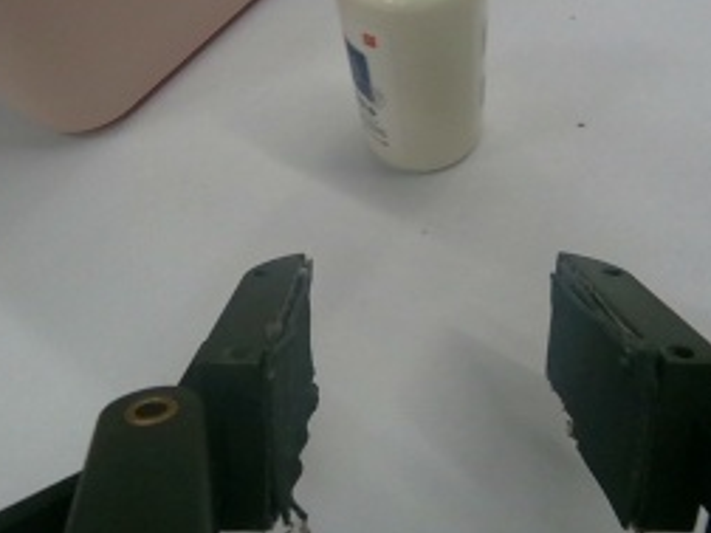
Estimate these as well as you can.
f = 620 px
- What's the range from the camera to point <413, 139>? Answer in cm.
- ~14.5 centimeters.
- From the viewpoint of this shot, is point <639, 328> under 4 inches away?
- Yes.
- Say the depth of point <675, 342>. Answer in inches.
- ~2.8 inches.
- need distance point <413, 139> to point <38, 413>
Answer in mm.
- ~107 millimeters.
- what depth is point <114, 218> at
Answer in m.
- ~0.166 meters.
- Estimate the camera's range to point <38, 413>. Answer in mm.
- ~143 millimeters.
